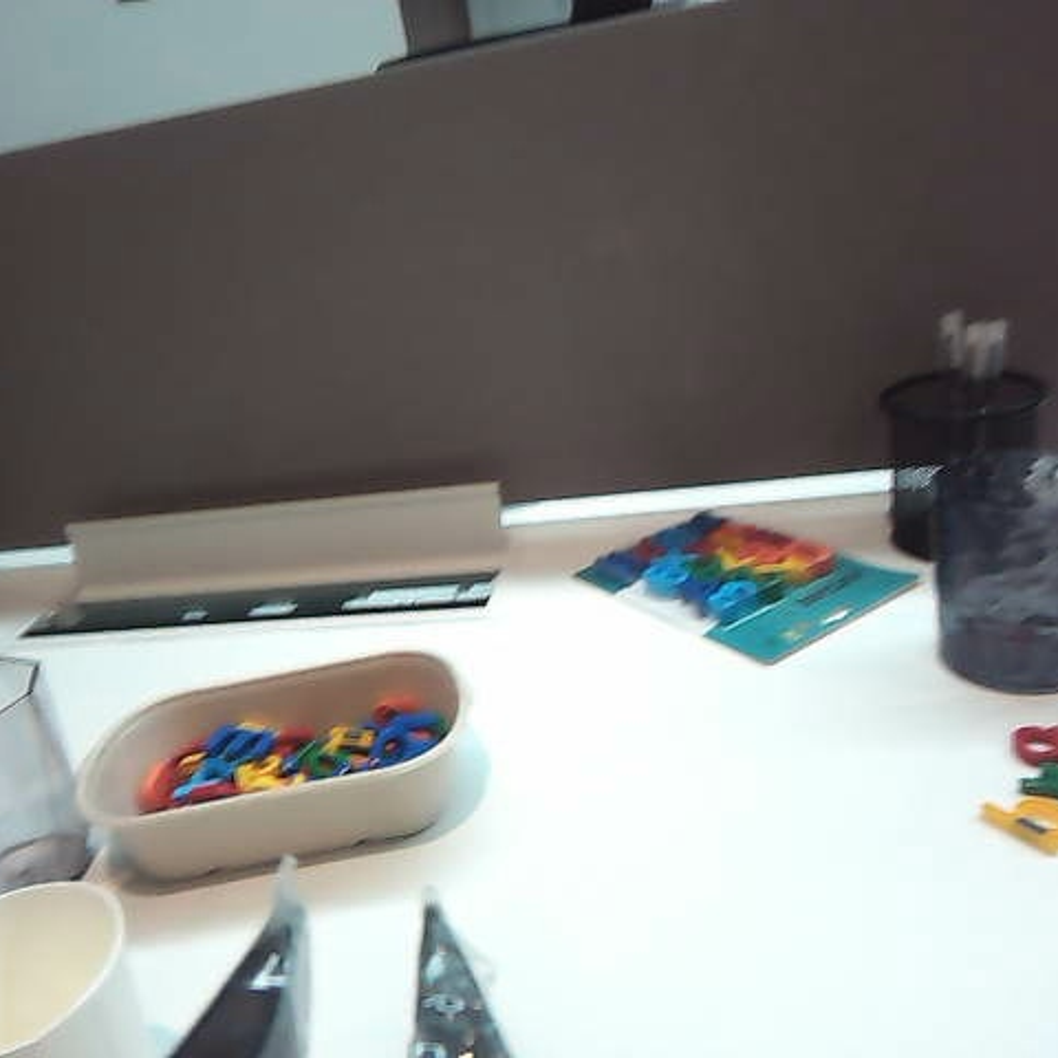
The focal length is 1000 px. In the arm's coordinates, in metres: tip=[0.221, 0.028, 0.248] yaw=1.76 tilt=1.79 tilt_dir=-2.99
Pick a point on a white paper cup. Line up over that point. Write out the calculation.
White paper cup: at (25, 979)
Spot straight below the gripper: below the image
Offset right in the image ~ -0.174 m
Offset up in the image ~ 0.197 m
Image right, in the arm's axes = (cos(yaw), sin(yaw)) = (cos(1.76), sin(1.76)) = (-0.188, 0.982)
Image up, in the arm's axes = (-sin(yaw), cos(yaw)) = (-0.982, -0.188)
Move = offset right * image right + offset up * image up = -0.174 * (-0.188, 0.982) + 0.197 * (-0.982, -0.188) = (-0.161, -0.208) m
Target = tip + move = (0.221, 0.028) + (-0.161, -0.208) = (0.060, -0.180) m
Distance to move = sqrt((-0.161)**2 + (-0.208)**2) = 0.263 m
Lined up already (within 0.02 m)? 0.263 >= 0.02, so no
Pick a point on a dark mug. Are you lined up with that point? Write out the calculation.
Dark mug: at (1023, 516)
Spot straight below the gripper: below the image
Offset right in the image ~ 0.238 m
Offset up in the image ~ 0.348 m
Image right, in the arm's axes = (cos(yaw), sin(yaw)) = (cos(1.76), sin(1.76)) = (-0.188, 0.982)
Image up, in the arm's axes = (-sin(yaw), cos(yaw)) = (-0.982, -0.188)
Move = offset right * image right + offset up * image up = 0.238 * (-0.188, 0.982) + 0.348 * (-0.982, -0.188) = (-0.386, 0.168) m
Target = tip + move = (0.221, 0.028) + (-0.386, 0.168) = (-0.165, 0.196) m
Distance to move = sqrt((-0.386)**2 + 0.168**2) = 0.421 m
Lined up (within 0.02 m)? 0.421 >= 0.02, so no
